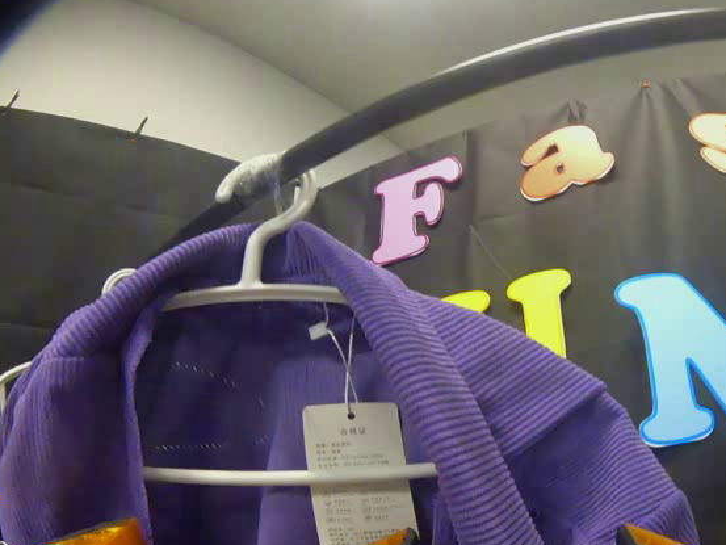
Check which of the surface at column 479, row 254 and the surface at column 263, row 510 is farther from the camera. The surface at column 479, row 254
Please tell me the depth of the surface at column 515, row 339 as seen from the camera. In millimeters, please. 195 mm
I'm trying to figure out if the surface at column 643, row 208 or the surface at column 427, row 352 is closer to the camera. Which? The surface at column 427, row 352
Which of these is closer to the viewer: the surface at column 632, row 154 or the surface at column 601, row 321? The surface at column 601, row 321
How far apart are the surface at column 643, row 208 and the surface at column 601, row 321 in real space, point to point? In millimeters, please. 279 mm
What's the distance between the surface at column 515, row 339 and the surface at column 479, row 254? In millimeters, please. 696 mm
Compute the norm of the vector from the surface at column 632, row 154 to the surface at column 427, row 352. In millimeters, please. 853 mm
